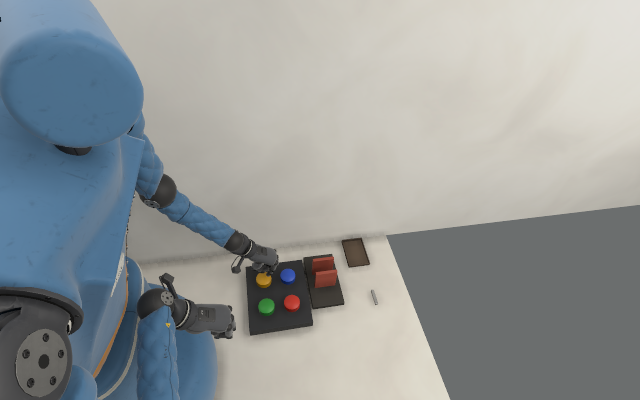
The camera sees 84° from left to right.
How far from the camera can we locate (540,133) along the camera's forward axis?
1.273 m

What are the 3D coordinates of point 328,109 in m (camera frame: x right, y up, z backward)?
(0.025, 0.261, -1.027)

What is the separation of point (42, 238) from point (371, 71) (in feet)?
2.720

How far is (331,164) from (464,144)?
1.553 feet

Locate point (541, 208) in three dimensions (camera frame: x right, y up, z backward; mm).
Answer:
(1025, -39, -1648)

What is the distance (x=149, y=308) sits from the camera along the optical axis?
70.4 cm

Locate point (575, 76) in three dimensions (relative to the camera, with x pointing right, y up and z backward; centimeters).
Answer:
(79.8, 38.5, -111.1)

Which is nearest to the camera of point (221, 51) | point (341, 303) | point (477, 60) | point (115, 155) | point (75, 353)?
point (115, 155)

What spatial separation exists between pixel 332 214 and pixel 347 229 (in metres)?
0.131

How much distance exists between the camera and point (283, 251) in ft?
4.833

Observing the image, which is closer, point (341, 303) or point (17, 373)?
point (17, 373)

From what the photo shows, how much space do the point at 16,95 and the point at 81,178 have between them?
14.3 centimetres

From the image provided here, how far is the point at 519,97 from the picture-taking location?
3.709ft

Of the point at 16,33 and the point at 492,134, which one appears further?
the point at 492,134

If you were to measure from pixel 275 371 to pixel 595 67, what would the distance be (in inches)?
54.67

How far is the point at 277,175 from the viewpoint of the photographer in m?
1.179

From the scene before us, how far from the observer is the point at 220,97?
0.935m

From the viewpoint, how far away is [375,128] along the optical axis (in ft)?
3.647

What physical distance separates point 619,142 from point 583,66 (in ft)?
1.690

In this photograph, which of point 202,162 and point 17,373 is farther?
point 202,162

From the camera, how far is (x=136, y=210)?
1.173 metres

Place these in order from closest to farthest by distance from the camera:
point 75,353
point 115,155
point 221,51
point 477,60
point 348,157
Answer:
point 115,155 → point 75,353 → point 221,51 → point 477,60 → point 348,157

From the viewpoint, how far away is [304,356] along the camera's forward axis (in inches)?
46.99
